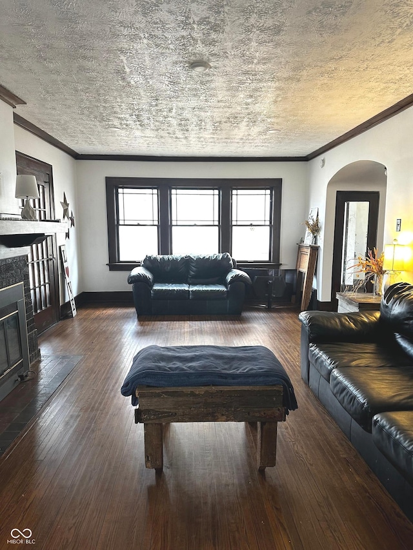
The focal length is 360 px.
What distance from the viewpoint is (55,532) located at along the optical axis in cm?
170

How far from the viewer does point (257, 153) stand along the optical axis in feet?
21.2

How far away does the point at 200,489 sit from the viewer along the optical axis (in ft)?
6.50

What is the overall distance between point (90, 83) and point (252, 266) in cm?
464

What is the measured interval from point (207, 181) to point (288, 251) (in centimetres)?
212

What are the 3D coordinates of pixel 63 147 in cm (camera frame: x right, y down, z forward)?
(-235, -210, 583)

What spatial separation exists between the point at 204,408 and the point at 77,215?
566cm

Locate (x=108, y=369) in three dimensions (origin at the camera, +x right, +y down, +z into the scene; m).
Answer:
(-1.03, 0.99, 3.70)

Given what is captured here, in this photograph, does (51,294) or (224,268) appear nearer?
(51,294)

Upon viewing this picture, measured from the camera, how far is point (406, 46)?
8.23 feet

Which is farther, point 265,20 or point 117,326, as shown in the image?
point 117,326

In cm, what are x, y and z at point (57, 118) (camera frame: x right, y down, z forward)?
(-181, -190, 431)

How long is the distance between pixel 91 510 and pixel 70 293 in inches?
176

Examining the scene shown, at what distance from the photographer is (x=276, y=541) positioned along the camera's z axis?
65.1 inches

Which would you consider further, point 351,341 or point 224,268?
point 224,268

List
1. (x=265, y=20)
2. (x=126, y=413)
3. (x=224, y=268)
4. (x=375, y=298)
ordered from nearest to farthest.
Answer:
(x=265, y=20) → (x=126, y=413) → (x=375, y=298) → (x=224, y=268)

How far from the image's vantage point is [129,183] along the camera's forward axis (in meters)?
6.82

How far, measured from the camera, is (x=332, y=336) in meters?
3.09

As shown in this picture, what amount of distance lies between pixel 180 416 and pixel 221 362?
0.40 meters

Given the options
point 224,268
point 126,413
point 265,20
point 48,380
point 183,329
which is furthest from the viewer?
point 224,268

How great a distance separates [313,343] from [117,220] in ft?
16.4

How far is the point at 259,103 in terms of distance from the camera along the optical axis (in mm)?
3746

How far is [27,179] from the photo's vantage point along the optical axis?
361cm
